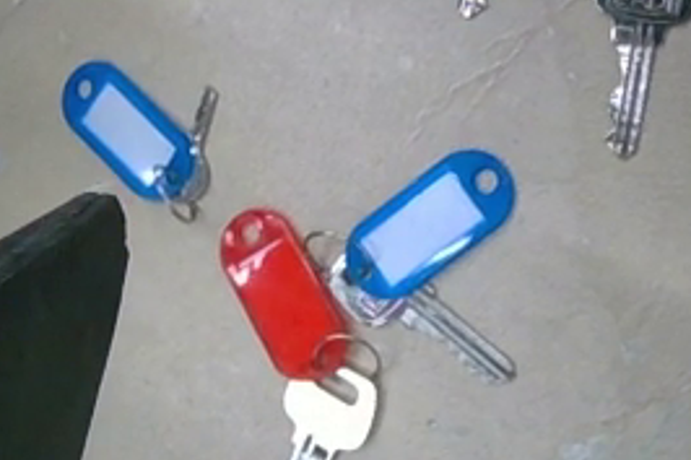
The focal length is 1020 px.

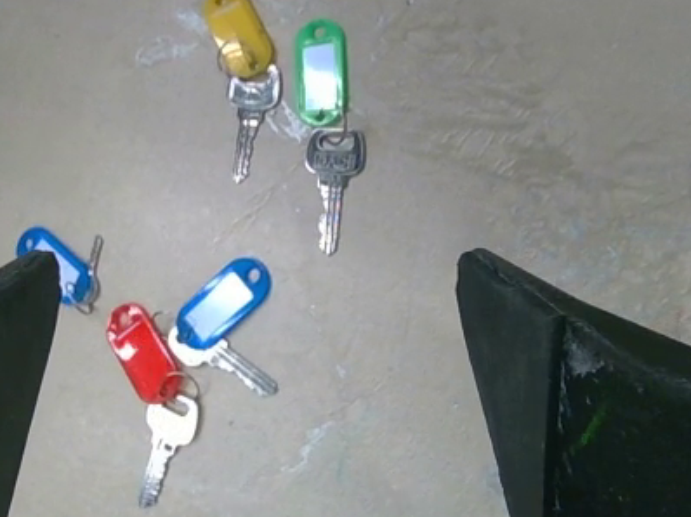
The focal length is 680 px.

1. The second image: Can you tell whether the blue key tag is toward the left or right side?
Left.
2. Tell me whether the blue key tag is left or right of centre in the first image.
Right.
